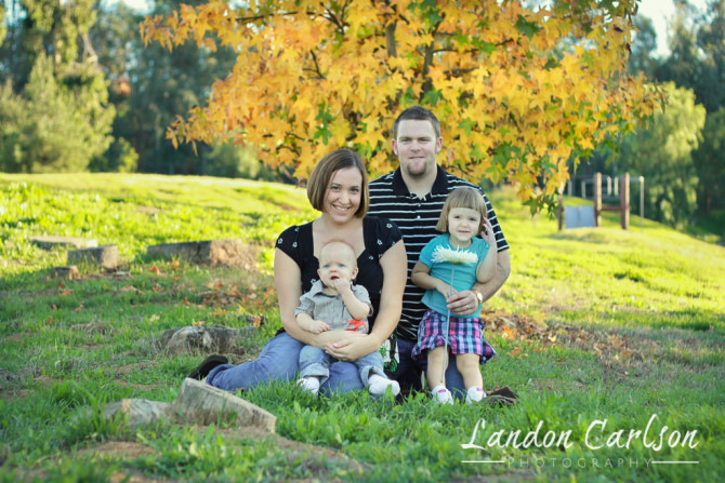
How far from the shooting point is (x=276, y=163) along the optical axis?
6875 mm

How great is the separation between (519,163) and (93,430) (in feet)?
16.6

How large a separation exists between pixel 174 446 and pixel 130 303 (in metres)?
4.85

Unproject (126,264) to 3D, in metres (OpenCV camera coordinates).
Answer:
(-3.32, 0.32, 9.12)

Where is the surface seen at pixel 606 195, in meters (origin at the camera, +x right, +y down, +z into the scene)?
(17.31, -3.30, 46.06)

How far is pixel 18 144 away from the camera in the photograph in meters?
30.2

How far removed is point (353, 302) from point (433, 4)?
300 centimetres

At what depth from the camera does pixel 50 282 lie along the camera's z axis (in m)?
7.86

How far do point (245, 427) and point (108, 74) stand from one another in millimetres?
51693

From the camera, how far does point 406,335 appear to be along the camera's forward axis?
4762 millimetres

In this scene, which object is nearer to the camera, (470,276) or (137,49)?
(470,276)

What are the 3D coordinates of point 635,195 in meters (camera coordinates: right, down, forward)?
(15.82, -2.69, 37.59)

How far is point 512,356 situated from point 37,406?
390 centimetres

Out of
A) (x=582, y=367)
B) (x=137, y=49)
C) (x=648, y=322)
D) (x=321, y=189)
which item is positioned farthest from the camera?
(x=137, y=49)

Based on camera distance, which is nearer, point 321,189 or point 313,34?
point 321,189

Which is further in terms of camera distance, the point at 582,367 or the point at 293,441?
the point at 582,367

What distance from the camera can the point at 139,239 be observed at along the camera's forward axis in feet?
36.6

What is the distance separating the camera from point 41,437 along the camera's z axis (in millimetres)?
2961

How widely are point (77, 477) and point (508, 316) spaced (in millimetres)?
6193

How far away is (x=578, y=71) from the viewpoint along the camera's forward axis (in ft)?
19.9

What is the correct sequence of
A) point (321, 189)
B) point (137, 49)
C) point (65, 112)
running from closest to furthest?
point (321, 189) → point (65, 112) → point (137, 49)

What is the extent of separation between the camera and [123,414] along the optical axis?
294 centimetres

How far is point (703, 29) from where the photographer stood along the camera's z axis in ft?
144
